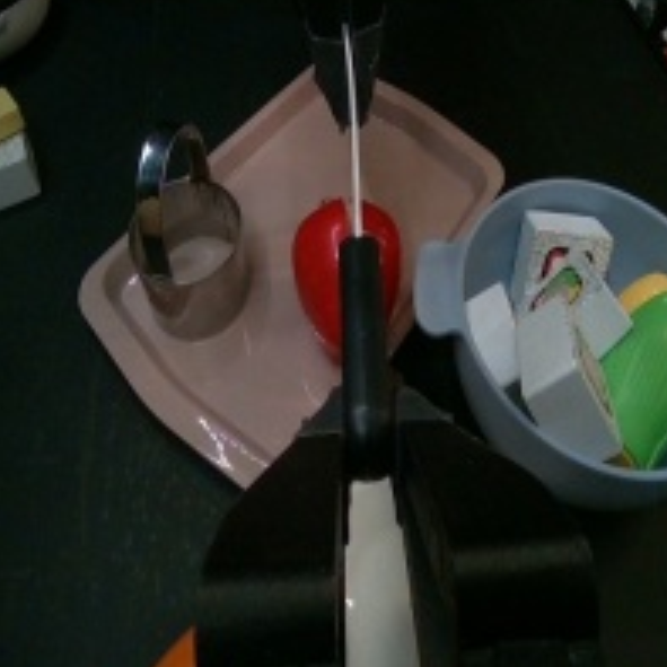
Input: Of the point at column 445, row 174 and the apple at column 313, row 262, which one is farther from the camera? Return JSON.
Output: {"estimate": "point at column 445, row 174"}
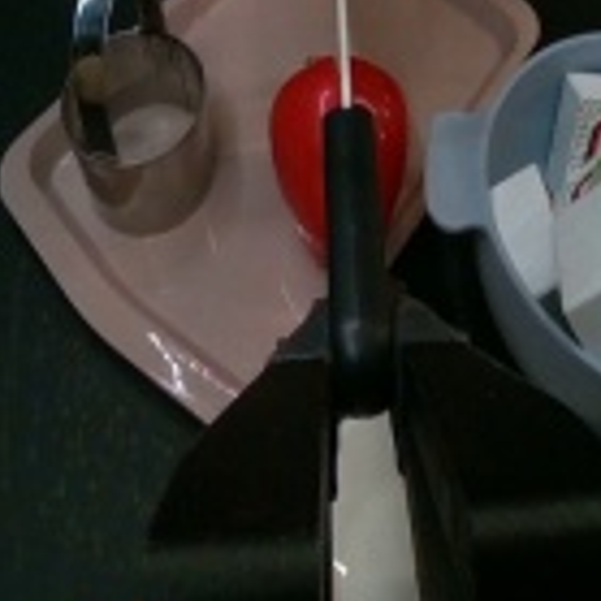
Input: Of the point at column 84, row 231 and the point at column 577, row 136, which one is farther from the camera? Return JSON.
Output: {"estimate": "point at column 84, row 231"}
